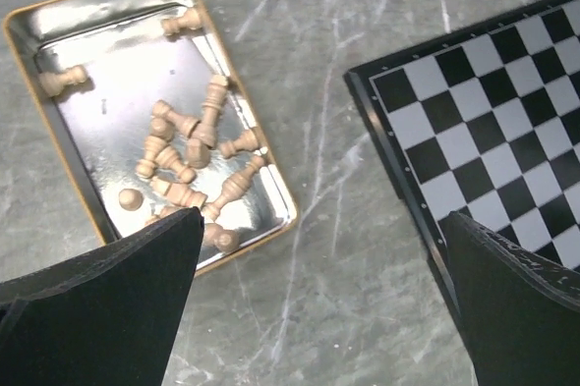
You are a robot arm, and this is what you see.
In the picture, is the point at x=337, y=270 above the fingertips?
No.
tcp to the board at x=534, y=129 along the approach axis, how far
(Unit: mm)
The board at x=534, y=129 is 192 millimeters ahead.
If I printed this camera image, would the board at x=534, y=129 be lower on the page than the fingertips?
No.
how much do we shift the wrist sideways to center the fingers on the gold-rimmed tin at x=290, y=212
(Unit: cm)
Roughly 2.9 centimeters to the left.
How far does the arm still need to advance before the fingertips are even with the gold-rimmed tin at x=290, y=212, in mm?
Close to 82 millimeters.
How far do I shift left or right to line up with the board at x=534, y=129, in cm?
Close to 18.0 centimeters to the right.
